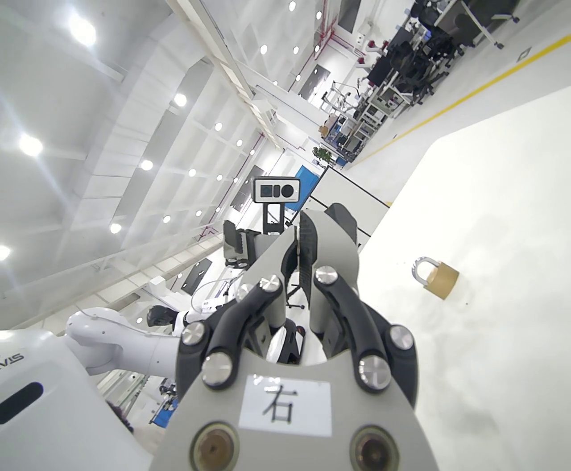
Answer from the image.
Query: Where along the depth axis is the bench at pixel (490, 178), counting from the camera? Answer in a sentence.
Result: I'd estimate 12.6 inches.
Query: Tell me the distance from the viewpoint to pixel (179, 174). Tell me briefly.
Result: 176.4 inches.
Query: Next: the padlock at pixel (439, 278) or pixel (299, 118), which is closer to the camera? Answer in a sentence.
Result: The padlock at pixel (439, 278) is nearer the lens.
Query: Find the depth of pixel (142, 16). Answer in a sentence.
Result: It's roughly 91.1 inches from the lens.
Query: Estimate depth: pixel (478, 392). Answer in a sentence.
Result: It's roughly 7.3 inches from the lens.
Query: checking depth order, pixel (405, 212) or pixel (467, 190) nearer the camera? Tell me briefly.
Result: Pixel (467, 190), it seems.
